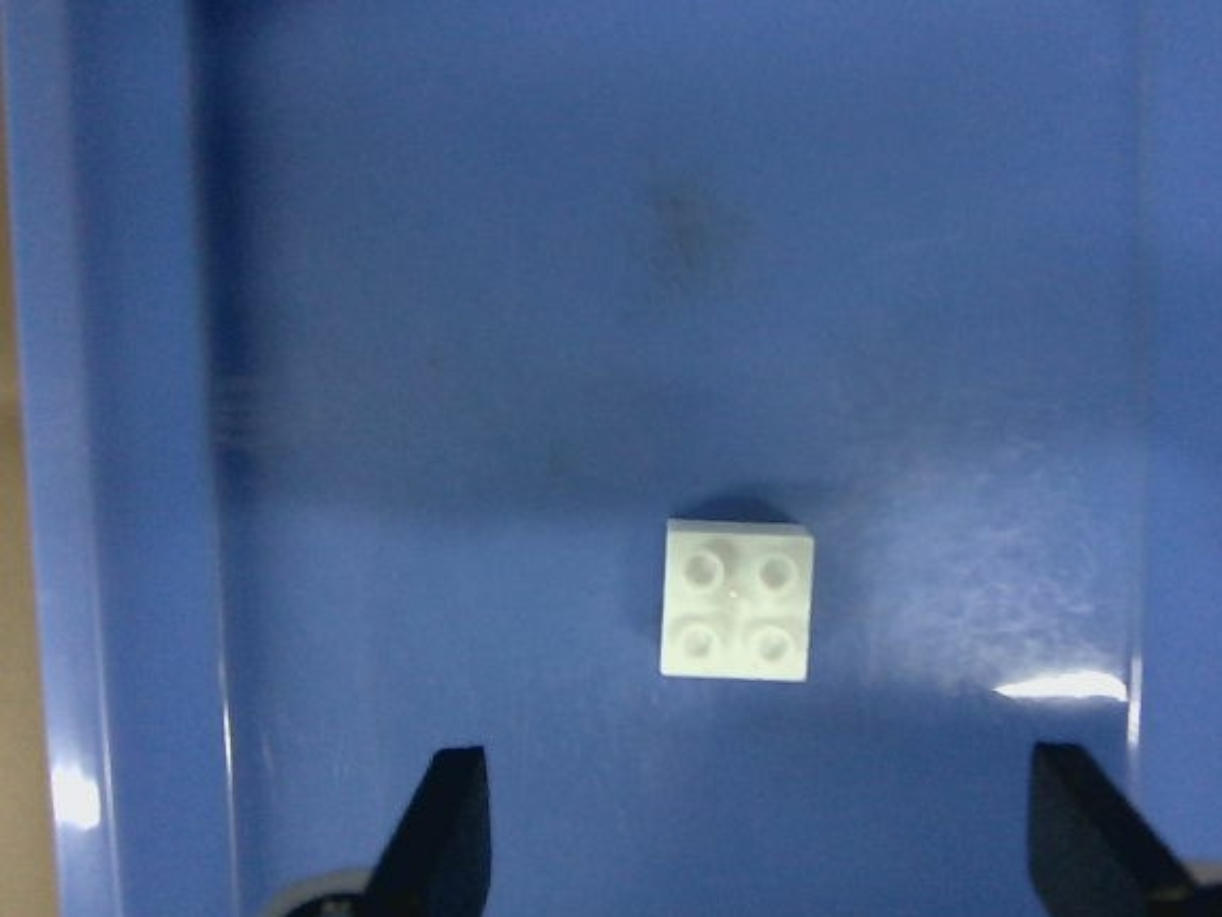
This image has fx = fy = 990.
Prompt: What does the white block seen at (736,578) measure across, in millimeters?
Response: 35 millimeters

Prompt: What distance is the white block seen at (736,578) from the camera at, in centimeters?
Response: 23.7 centimeters

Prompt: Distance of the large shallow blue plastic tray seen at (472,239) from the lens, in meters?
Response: 0.251 meters

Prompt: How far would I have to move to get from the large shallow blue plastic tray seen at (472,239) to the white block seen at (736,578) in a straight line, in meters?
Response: 0.108 meters

